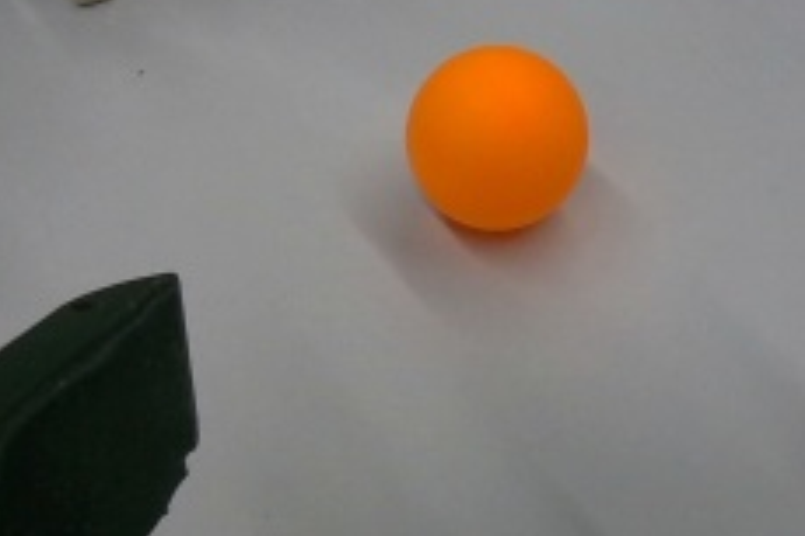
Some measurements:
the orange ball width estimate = 38 millimeters
